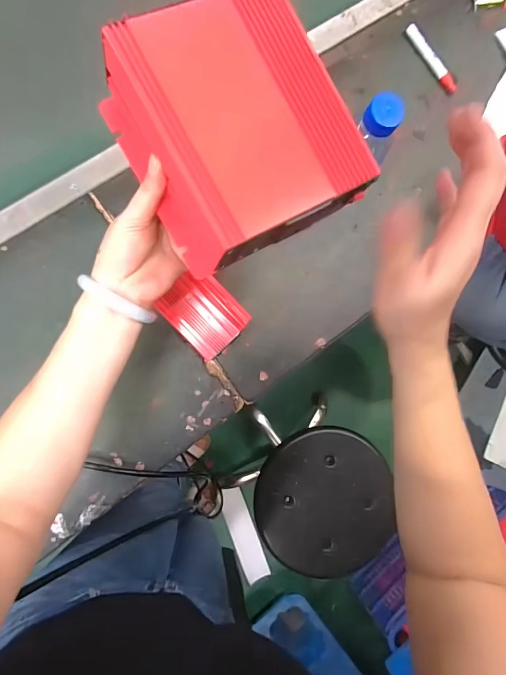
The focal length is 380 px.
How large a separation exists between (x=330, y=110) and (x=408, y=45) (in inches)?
20.26

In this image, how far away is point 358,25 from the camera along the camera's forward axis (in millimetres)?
619

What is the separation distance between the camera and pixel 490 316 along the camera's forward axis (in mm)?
880

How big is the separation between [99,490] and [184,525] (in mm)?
355

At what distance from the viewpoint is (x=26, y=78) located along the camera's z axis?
0.721 m

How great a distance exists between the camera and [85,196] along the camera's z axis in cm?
56.1

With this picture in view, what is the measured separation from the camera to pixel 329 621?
1264 millimetres

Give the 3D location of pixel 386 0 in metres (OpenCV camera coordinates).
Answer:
(0.220, -0.556, 0.623)

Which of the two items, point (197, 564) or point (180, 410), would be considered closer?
point (180, 410)

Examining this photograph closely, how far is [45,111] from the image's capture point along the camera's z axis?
2.532ft

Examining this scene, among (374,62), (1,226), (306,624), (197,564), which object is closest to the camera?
(1,226)

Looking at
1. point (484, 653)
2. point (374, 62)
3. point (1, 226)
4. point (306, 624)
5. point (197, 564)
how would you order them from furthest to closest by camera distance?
point (306, 624), point (197, 564), point (374, 62), point (1, 226), point (484, 653)

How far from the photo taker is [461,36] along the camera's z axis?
647 mm

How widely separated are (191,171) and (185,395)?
14.84 inches

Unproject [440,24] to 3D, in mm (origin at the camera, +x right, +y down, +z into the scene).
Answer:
(316, -529, 640)

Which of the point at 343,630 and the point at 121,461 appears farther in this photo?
the point at 343,630

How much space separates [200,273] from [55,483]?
0.205 m

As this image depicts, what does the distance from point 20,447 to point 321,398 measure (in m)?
1.087

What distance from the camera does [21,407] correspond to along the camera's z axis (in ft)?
0.992

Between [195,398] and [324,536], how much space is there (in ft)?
1.601

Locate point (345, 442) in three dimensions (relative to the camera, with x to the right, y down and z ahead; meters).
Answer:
(0.210, 0.239, 0.863)

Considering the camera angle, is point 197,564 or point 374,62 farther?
point 197,564

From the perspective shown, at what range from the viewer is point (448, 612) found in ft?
0.909
